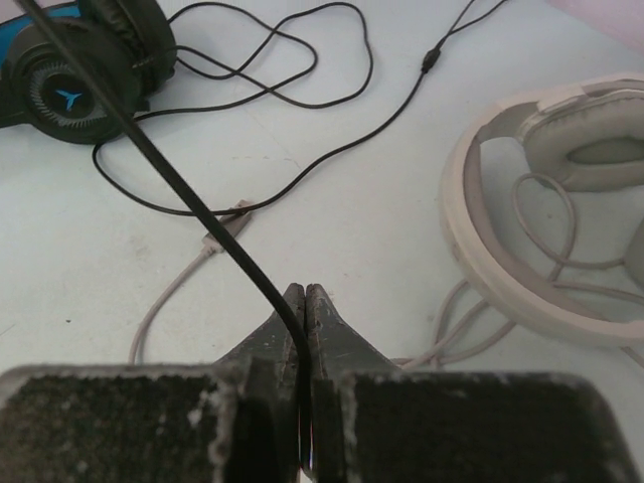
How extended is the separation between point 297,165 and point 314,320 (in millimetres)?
278

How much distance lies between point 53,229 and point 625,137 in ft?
1.367

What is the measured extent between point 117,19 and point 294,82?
16.8cm

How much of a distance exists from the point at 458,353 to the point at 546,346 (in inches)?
2.29

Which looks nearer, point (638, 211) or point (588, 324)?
point (588, 324)

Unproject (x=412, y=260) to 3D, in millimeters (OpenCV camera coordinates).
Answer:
(65, 13, 316)

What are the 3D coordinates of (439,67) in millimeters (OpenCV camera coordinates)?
(121, -180, 451)

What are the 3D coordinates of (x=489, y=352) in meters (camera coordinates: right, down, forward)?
(0.105, 0.070, 0.276)

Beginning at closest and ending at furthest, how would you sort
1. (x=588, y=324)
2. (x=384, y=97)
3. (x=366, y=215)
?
(x=588, y=324) → (x=366, y=215) → (x=384, y=97)

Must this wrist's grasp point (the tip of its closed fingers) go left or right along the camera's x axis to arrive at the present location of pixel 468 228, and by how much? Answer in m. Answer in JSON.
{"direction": "right", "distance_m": 0.094}

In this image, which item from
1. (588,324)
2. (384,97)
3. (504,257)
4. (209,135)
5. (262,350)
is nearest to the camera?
(262,350)

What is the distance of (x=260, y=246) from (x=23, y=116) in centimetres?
22.5

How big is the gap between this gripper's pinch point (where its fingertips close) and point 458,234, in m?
0.153

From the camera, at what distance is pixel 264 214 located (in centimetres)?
33.9

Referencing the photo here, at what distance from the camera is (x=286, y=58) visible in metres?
0.461

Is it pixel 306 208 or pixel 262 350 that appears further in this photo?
pixel 306 208

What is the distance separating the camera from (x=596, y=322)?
0.236 meters

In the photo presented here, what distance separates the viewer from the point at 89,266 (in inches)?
12.22

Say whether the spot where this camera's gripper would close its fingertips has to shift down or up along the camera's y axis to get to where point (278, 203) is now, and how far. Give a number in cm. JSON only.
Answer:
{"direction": "up", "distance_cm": 4.8}

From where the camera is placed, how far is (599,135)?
0.290 m

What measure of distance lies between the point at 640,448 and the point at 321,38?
45.3 cm

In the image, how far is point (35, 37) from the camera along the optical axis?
31.1 cm

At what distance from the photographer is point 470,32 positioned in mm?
491

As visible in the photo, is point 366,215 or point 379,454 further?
point 366,215

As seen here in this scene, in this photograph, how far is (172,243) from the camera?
1.059ft

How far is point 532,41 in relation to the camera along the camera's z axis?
480 millimetres

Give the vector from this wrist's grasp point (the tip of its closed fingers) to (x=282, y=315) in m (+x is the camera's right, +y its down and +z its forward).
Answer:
(-0.004, 0.000, -0.042)
